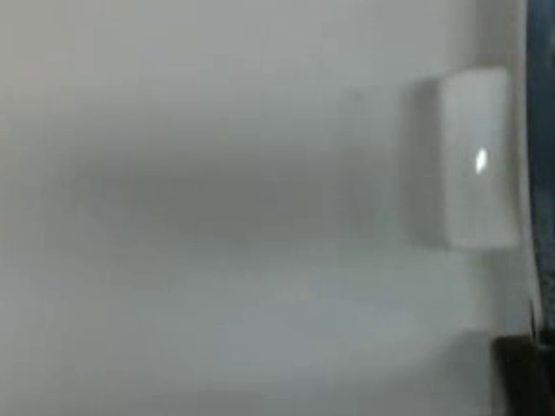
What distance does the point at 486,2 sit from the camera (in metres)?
0.210

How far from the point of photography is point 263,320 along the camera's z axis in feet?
0.723

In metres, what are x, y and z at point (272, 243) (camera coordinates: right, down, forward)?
(-0.001, 0.007, 0.220)

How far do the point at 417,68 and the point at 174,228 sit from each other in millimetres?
55

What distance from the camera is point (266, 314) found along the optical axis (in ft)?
0.723

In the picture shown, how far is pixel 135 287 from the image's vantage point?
226 mm

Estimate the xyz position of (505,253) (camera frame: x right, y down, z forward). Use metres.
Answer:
(0.042, 0.008, 0.210)

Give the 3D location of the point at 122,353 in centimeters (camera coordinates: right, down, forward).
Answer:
(-3.0, 2.8, 22.7)

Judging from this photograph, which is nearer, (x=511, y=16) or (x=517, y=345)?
(x=517, y=345)

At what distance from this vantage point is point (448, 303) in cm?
21.2

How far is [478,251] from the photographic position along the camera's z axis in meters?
0.211

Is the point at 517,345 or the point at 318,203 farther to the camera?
the point at 318,203

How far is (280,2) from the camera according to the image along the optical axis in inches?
8.59

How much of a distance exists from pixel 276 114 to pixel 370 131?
18mm

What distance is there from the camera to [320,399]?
0.218m

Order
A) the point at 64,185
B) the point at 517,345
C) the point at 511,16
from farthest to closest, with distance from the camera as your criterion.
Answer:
1. the point at 64,185
2. the point at 511,16
3. the point at 517,345

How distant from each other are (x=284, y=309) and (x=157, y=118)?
0.043 m

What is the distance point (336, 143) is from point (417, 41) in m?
0.024

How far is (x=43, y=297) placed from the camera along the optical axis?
23.0 cm

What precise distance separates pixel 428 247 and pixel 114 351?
0.064m

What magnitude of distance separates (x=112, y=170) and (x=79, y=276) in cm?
2.1

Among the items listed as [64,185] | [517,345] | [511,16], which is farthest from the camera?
[64,185]
